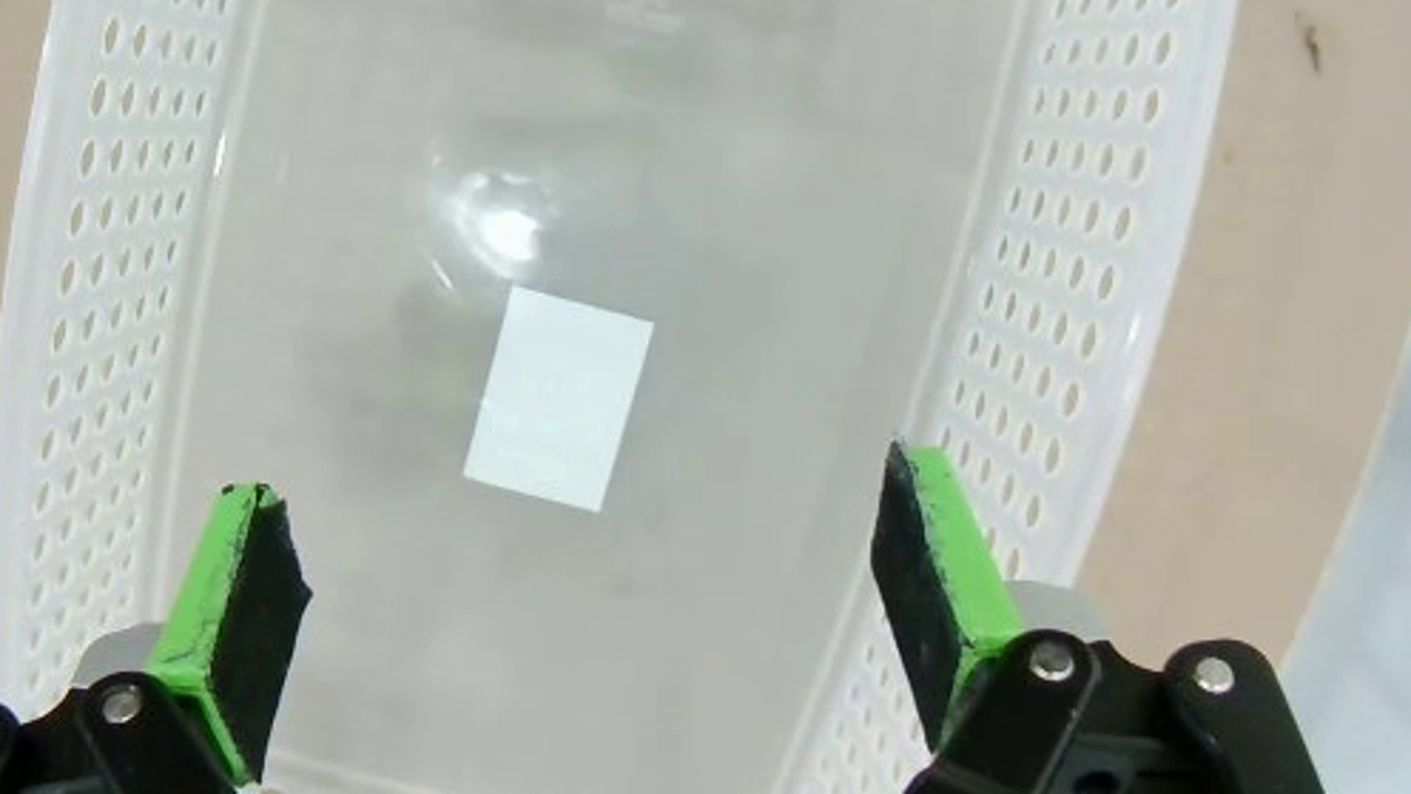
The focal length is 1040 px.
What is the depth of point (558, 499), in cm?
25.8
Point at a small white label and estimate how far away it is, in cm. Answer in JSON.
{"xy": [558, 397], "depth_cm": 25.4}
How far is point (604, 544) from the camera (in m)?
0.26
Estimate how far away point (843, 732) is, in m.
0.26
